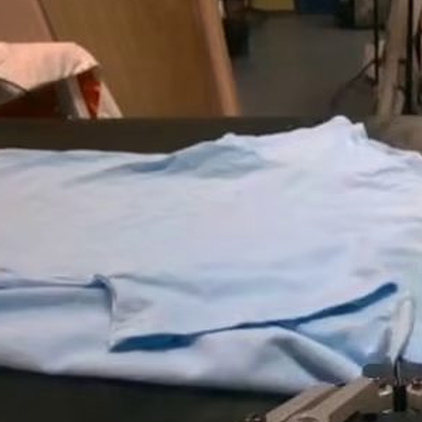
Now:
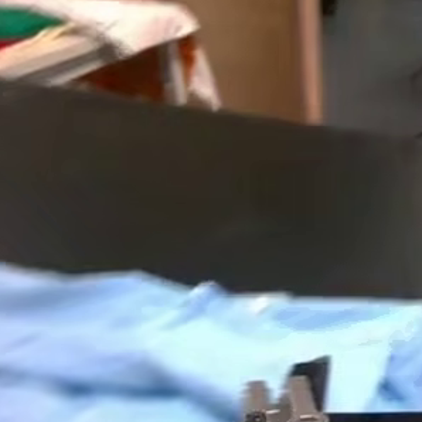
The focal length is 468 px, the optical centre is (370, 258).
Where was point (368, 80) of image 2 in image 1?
[289, 109]
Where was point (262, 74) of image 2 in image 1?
[178, 111]
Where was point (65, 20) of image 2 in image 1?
out of view
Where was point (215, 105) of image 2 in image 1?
hidden
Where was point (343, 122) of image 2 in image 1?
hidden
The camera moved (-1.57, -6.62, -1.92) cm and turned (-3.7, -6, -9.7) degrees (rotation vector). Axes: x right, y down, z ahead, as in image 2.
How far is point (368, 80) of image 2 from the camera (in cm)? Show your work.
Match in image 1: (289, 109)
Lens distortion: small
Without the rotation = (289, 109) rotated by (3.7, 6, 9.7) degrees = (366, 69)
Parallax in y = 69 - 80 = -11 px
Pixels from centre = 69 - 258 = -189 px
Depth = (focal length * move down - pixels from centre * move ahead) / parallax = (468 * (-6.62) - (-189) * (-1.92)) / (-11) = (-3098.16 - 362.88) / (-11) = -3461.04 / (-11) = 314.6 cm
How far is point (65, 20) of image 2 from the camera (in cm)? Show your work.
Match in image 1: out of view, so can't triangulate
Depth by eye ~ 91.3 cm
